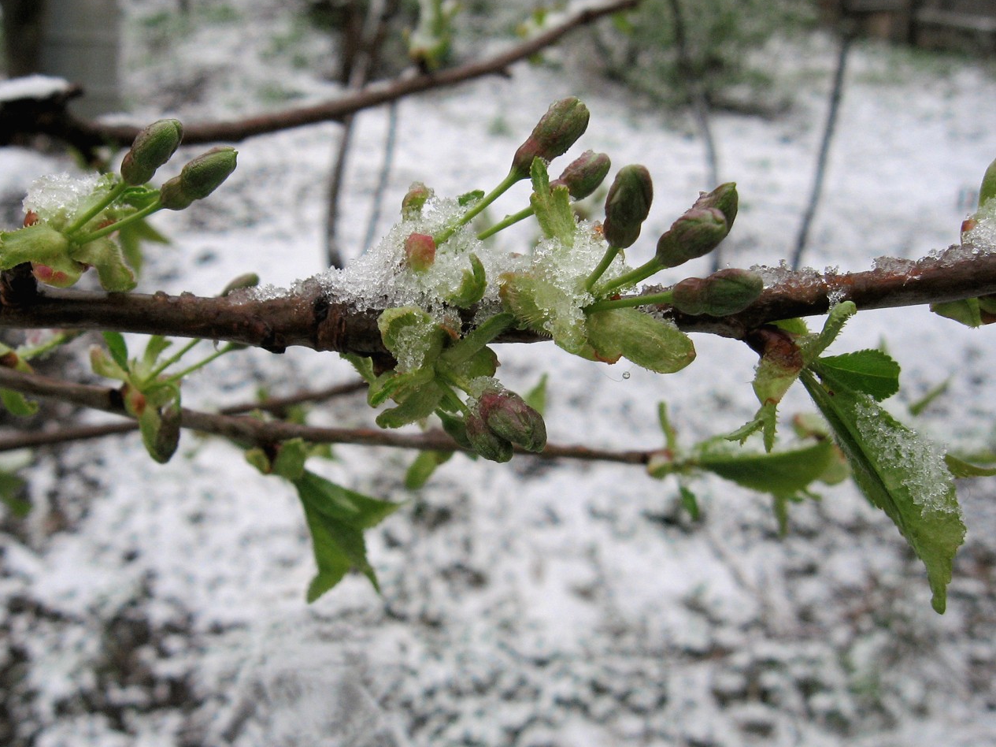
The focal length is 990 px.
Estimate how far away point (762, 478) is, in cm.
19.0
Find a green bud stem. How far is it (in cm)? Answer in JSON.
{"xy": [116, 226], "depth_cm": 12.9}
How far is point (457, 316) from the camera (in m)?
0.126
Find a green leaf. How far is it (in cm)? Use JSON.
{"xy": [898, 477], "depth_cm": 12.3}
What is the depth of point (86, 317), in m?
0.136
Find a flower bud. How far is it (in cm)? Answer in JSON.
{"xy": [717, 292], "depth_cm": 11.3}
